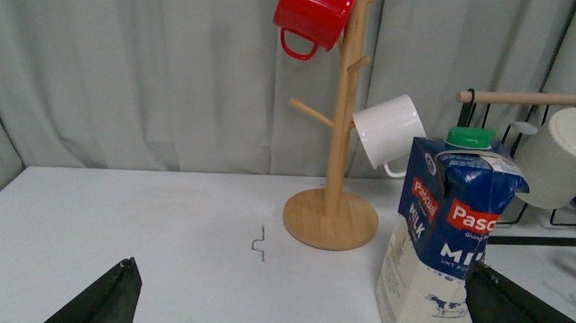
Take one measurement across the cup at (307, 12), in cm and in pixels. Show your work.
Physical size ≈ 6.5 cm
Opposite edges: (279, 2), (344, 25)
Apparent size = √((344 − 279)² + (25 − 2)²) = 69 px
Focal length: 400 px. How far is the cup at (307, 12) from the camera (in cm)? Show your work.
Depth = focal length × physical size / apparent size = 400 × 6.5 / 69 = 37.7 cm
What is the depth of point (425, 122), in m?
0.557
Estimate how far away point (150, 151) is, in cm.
61.9
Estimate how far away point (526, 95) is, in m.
0.465
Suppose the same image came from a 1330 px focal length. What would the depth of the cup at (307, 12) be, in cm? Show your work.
Depth = focal length × physical size / apparent size = 1330 × 6.5 / 69 = 125.3 cm
